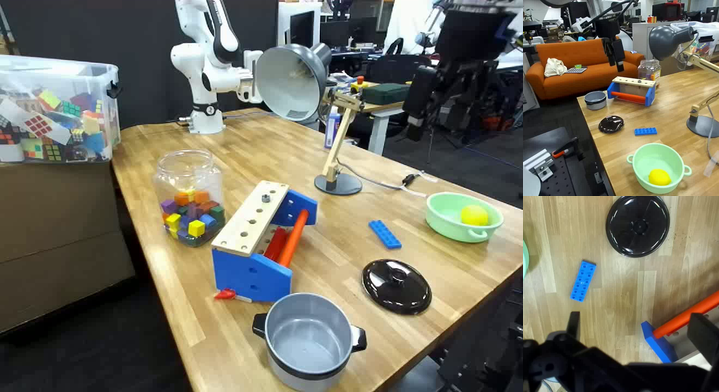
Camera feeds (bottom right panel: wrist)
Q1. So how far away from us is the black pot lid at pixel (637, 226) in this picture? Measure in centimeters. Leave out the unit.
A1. 38.8

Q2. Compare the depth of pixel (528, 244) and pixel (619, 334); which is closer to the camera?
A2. pixel (528, 244)

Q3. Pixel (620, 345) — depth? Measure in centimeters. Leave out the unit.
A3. 54.7

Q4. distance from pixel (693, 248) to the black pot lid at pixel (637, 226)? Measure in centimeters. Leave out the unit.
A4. 13.2

